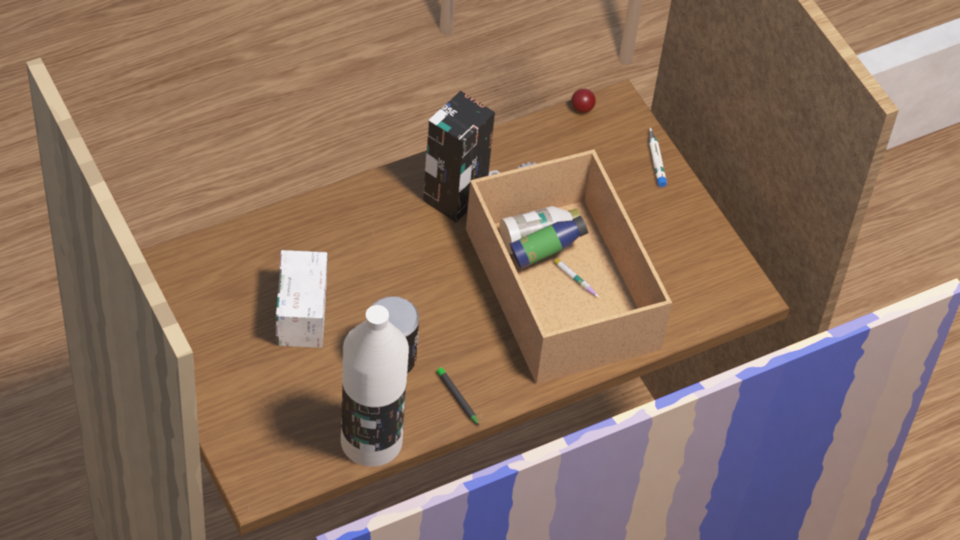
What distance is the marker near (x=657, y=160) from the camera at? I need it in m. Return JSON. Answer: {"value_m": 3.59}
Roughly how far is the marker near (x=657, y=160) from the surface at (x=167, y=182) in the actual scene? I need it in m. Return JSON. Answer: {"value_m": 1.27}
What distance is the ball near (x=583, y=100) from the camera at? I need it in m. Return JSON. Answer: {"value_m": 3.63}
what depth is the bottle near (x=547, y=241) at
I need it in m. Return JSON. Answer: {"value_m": 3.41}
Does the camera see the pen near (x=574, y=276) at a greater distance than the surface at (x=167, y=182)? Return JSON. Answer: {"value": false}
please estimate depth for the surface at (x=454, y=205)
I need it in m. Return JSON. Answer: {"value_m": 3.48}
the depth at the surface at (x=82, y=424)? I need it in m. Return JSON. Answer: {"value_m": 3.70}
